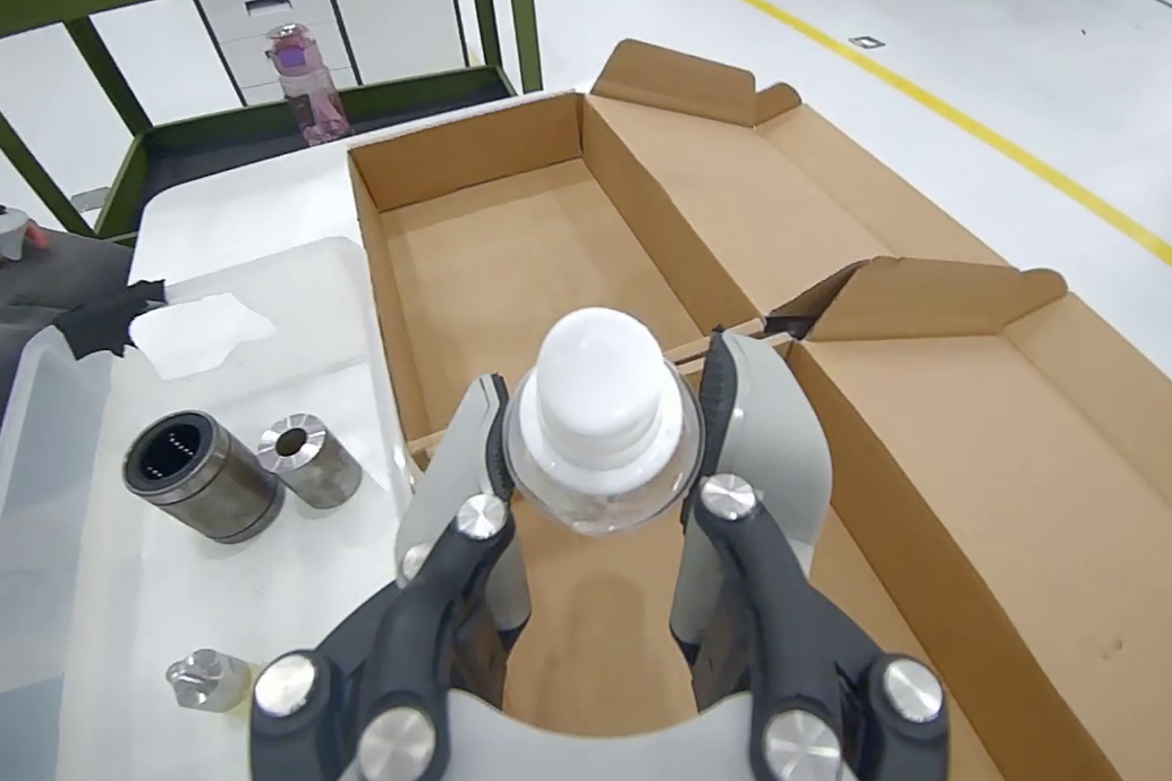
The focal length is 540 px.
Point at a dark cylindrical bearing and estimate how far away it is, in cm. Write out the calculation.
Location: (171, 456)
Opposite edges: (140, 436), (274, 515)
Size in the image = sqrt((274 - 140)^2 + (515 - 436)^2) = 156 px
True size ≈ 8.3 cm
Distance = focal length * true size / size in the image = 540 * 8.3 / 156 = 28.7 cm
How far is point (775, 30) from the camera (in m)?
2.258
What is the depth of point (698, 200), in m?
0.403
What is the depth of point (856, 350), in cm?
31.8
